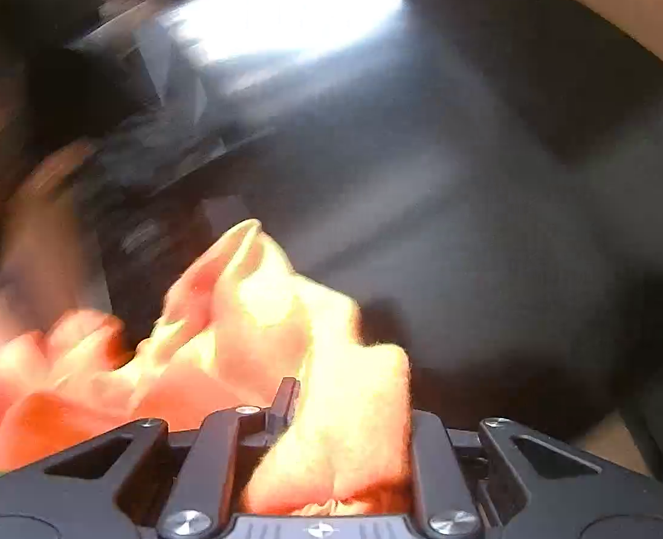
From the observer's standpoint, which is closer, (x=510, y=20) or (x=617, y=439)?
(x=617, y=439)

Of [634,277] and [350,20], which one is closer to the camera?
[634,277]

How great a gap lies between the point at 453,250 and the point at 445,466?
286mm

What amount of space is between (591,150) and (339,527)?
373mm

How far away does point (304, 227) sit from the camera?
403mm

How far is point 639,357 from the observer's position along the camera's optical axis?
10.06 inches

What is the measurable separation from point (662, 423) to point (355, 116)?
0.378 metres

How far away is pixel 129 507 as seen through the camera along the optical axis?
61mm

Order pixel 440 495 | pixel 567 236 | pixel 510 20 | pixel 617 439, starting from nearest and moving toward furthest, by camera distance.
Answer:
pixel 440 495 < pixel 617 439 < pixel 567 236 < pixel 510 20

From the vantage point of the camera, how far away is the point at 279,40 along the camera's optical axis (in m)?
0.534

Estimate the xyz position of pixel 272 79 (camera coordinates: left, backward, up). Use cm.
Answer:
(6.8, -50.6, 22.4)

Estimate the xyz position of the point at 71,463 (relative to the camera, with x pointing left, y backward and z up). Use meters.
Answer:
(0.046, -0.067, -0.034)

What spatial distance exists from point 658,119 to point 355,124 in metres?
0.292

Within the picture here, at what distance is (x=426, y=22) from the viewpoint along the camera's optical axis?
462 mm

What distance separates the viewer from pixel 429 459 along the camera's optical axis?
0.075 meters

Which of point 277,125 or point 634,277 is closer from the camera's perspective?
point 634,277

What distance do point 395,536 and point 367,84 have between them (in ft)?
1.501

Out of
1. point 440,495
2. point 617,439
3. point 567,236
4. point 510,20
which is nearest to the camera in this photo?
point 440,495

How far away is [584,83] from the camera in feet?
1.175

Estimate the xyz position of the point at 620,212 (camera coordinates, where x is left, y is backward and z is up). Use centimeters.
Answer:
(-22.2, -30.0, 4.6)

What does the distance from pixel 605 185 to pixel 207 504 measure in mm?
361

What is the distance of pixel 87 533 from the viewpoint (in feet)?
0.160

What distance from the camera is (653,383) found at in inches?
9.60
